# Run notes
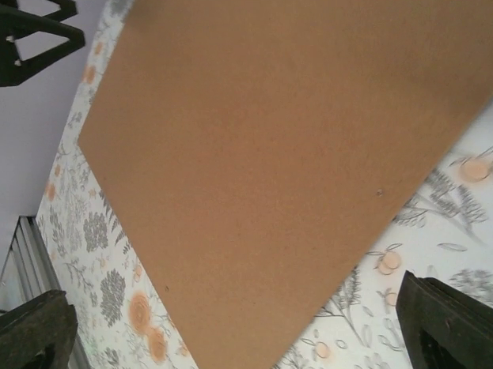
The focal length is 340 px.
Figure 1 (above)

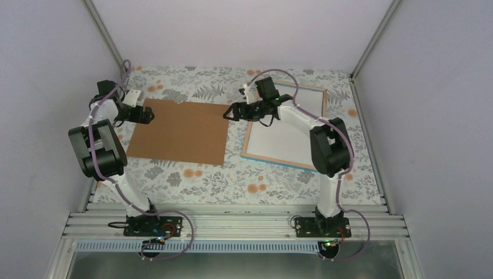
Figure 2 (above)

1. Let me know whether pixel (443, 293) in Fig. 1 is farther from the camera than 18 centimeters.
no
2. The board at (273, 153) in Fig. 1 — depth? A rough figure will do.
Its depth is about 25 centimeters.
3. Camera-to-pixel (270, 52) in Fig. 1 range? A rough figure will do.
The camera is 26 centimeters from pixel (270, 52) in Fig. 1.
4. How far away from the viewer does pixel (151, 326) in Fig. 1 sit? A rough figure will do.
The depth is 32 centimeters.
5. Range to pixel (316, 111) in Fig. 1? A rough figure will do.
The depth is 23 centimeters.
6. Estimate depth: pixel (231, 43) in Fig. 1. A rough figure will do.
Pixel (231, 43) in Fig. 1 sits about 29 centimeters away.
